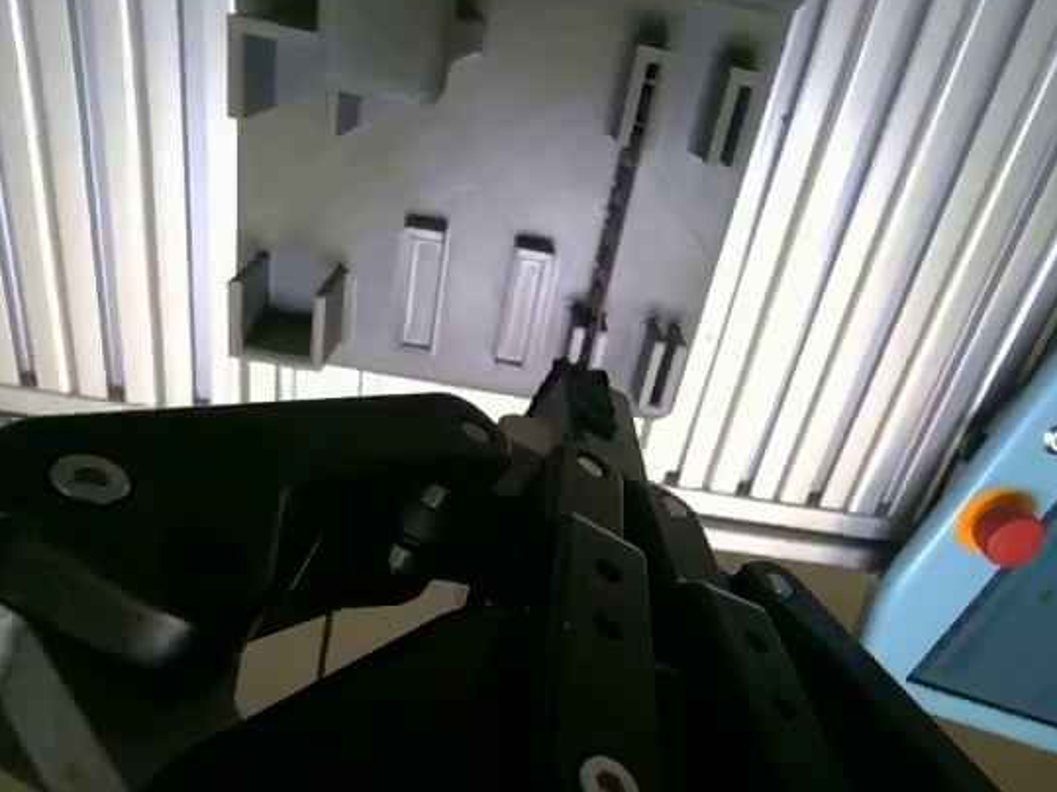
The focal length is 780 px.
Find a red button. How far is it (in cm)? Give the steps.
Pixel: (1012, 536)
Endpoints: (986, 511), (1032, 557)
Size in the image = sqrt((1032 - 986)^2 + (557 - 511)^2) = 65 px
Physical size: about 2.9 cm
Depth = focal length * physical size / size in the image = 780 * 2.9 / 65 = 34.8 cm
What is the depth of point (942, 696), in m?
0.435
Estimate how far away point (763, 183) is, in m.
0.332
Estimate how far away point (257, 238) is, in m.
0.332
